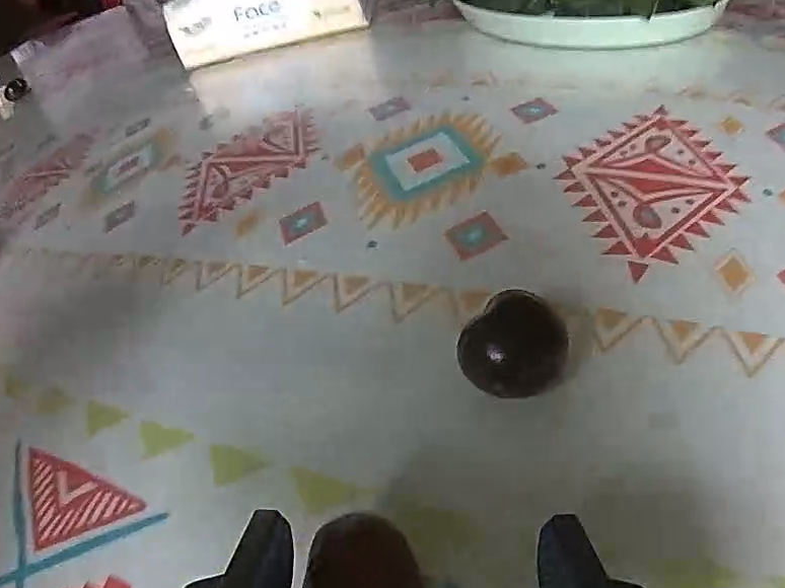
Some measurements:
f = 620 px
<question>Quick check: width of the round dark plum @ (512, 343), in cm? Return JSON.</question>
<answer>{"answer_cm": 2.8}</answer>
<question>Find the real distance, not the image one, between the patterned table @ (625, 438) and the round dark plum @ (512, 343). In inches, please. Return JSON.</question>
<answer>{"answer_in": 1.4}</answer>
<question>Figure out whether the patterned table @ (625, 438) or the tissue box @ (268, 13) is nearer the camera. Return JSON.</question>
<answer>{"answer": "patterned table"}</answer>
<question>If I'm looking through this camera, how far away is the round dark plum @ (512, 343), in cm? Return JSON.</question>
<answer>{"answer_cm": 14.5}</answer>
